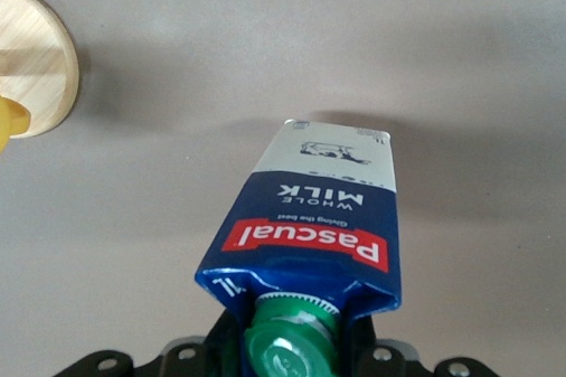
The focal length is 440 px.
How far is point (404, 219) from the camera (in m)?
0.385
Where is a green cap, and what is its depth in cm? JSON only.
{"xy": [291, 337], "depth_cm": 12.8}
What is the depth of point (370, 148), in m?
0.243
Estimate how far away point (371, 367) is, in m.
0.111
